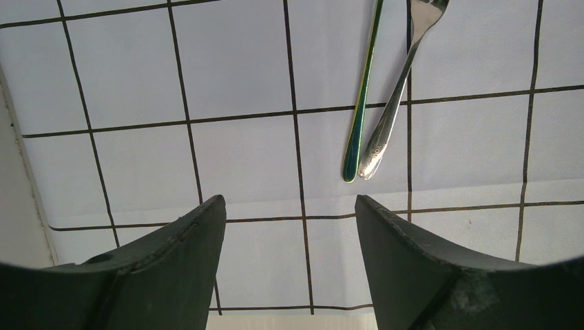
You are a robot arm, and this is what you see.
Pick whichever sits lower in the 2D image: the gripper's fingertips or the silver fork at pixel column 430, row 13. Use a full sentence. In the 2D image, the gripper's fingertips appear lower than the silver fork at pixel column 430, row 13.
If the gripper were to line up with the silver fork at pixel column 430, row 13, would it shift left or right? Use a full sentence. The silver fork at pixel column 430, row 13 lies to the gripper's right.
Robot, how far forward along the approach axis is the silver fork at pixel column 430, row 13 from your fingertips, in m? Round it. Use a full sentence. The forward offset of the silver fork at pixel column 430, row 13 from the gripper's fingertips along the gripper's pointing direction is 0.12 metres.
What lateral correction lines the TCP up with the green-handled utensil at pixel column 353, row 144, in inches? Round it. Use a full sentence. Measured sideways from the fingers, the position of the green-handled utensil at pixel column 353, row 144 is 2 inches to the right.
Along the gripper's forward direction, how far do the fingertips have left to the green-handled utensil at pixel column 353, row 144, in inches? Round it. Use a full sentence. In the pointing direction, the distance still to close between the jaws and the green-handled utensil at pixel column 353, row 144 is 3 inches.
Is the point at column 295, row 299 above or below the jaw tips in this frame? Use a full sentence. The point at column 295, row 299 appears below the jaw tips in the frame.
